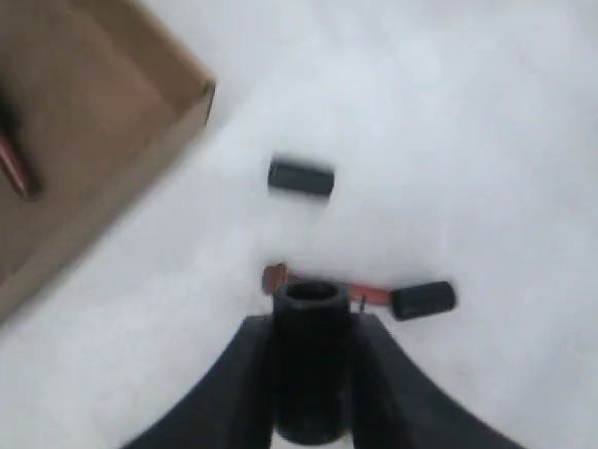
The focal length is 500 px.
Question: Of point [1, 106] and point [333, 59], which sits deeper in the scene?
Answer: point [333, 59]

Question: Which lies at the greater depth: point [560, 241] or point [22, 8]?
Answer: point [560, 241]

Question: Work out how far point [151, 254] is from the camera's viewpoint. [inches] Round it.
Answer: 10 in

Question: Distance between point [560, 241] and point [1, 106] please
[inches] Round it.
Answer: 14 in

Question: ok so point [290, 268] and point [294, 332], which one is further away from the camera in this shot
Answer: point [290, 268]

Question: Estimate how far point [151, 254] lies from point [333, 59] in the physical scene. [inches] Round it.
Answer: 7 in

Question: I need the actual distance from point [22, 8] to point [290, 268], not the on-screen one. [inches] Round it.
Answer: 8 in

